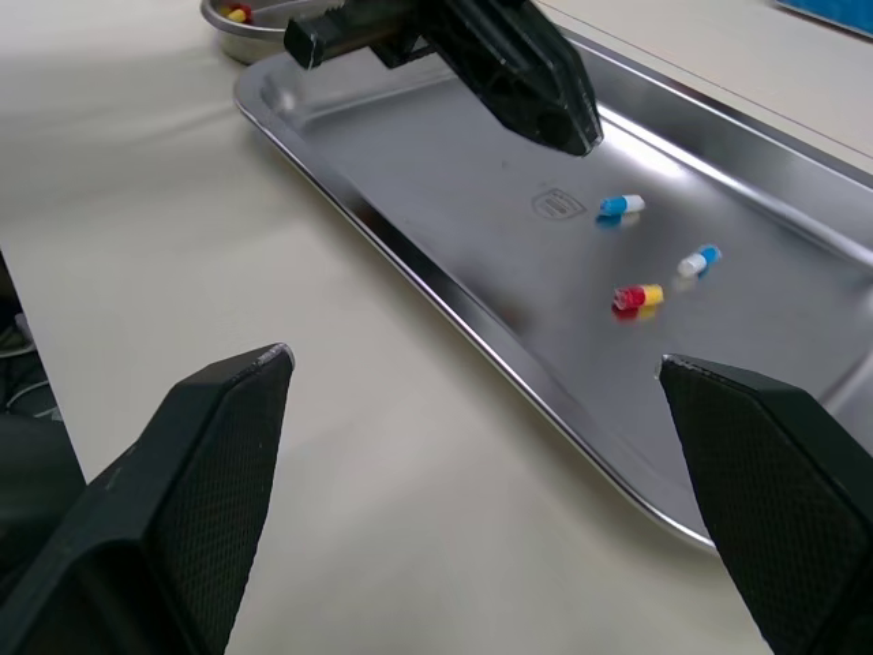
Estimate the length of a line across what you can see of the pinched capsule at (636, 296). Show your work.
True size ≈ 2.0 cm
Opposite edges: (614, 300), (663, 292)
Size in the image = sqrt((663 - 614)^2 + (300 - 292)^2) = 50 px
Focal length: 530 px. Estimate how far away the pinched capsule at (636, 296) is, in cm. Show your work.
Depth = focal length * true size / size in the image = 530 * 2.0 / 50 = 21.2 cm
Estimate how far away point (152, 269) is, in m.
0.203
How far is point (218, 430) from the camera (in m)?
0.068
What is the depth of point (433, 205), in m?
0.239
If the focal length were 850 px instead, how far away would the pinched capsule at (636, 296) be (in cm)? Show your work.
Depth = focal length * true size / size in the image = 850 * 2.0 / 50 = 34.0 cm
